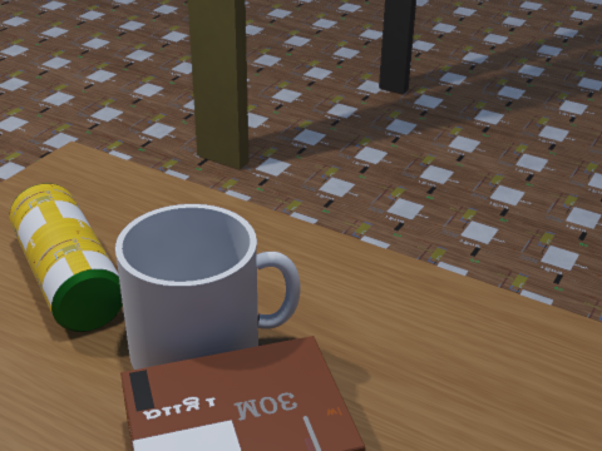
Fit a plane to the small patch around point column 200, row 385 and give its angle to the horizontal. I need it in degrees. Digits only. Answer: 0
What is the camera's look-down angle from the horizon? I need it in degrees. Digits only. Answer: 34
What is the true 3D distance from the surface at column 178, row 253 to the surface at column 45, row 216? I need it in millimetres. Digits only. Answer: 114
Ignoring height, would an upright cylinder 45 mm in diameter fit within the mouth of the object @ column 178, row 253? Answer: Yes.
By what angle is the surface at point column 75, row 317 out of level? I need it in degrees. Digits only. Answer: 90
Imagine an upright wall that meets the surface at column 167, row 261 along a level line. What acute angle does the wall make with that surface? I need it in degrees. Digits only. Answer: 0
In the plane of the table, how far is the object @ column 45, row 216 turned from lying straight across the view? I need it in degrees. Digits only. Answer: 62
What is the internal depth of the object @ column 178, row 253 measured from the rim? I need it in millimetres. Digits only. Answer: 86
